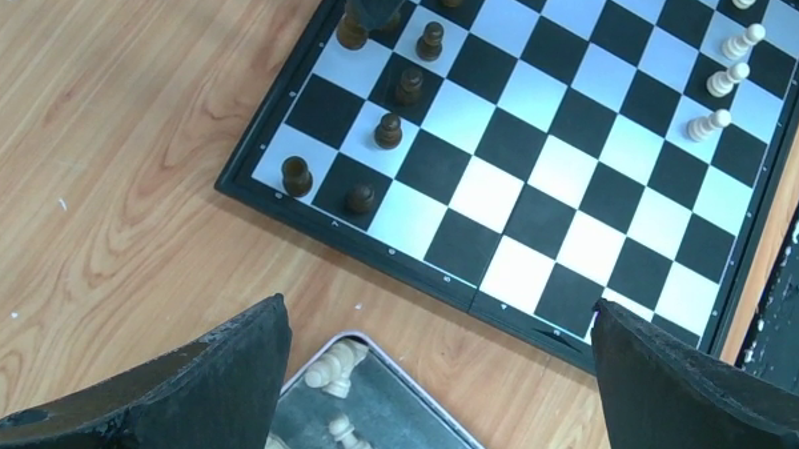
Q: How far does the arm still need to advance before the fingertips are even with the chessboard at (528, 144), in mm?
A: 191
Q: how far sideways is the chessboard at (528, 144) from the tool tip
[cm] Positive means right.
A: 5.1
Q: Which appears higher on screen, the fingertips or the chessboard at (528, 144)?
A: the chessboard at (528, 144)
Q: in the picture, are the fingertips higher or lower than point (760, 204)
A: lower
